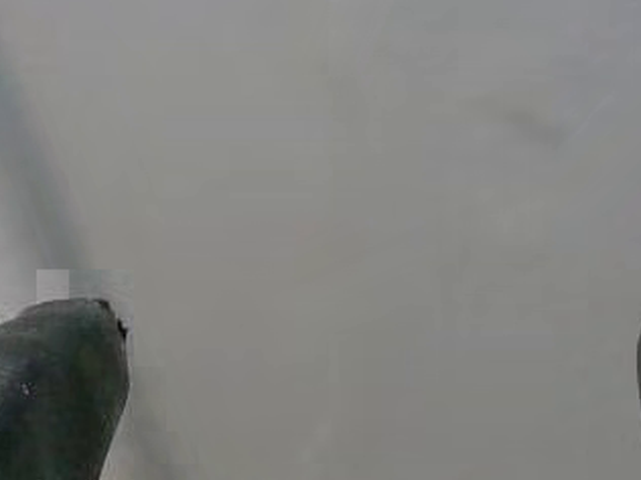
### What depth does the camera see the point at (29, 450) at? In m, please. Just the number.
0.071

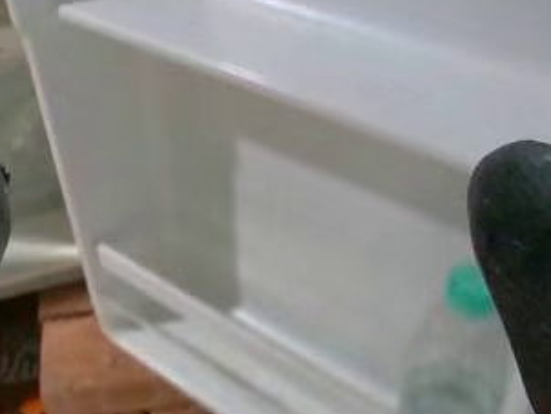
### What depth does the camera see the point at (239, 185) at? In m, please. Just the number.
0.528

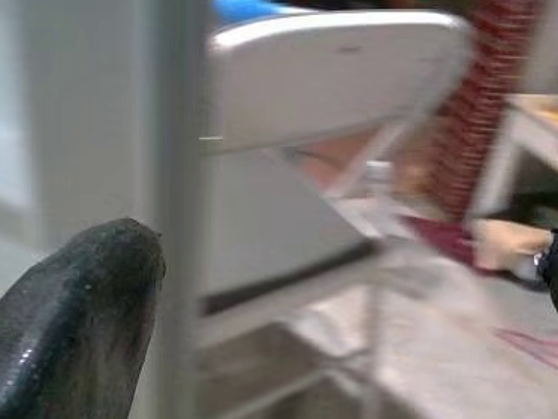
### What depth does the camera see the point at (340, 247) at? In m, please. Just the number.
0.830

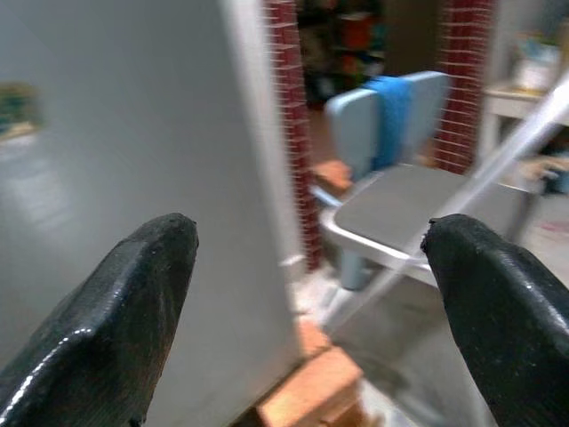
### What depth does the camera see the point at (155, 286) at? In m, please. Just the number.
0.073

